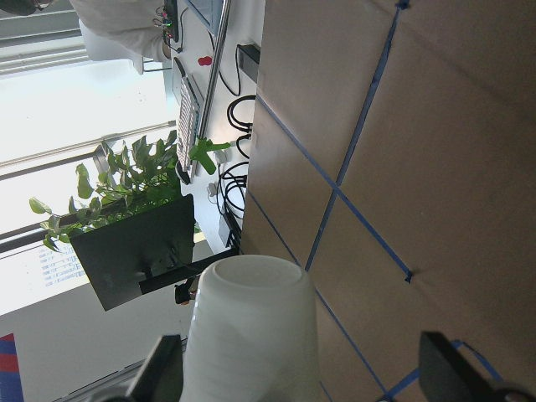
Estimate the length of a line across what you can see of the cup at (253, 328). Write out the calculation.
Physical size ≈ 5.9 cm
Edges: (190, 328), (316, 328)
Apparent size = 316 − 190 = 126 px
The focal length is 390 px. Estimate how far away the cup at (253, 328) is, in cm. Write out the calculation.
Distance = focal length × physical size / apparent size = 390 × 5.9 / 126 = 18.3 cm
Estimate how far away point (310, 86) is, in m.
0.529
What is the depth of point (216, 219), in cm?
140.5
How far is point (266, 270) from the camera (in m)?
0.191
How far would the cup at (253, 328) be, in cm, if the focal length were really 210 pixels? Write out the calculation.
Distance = focal length × physical size / apparent size = 210 × 5.9 / 126 = 9.8 cm
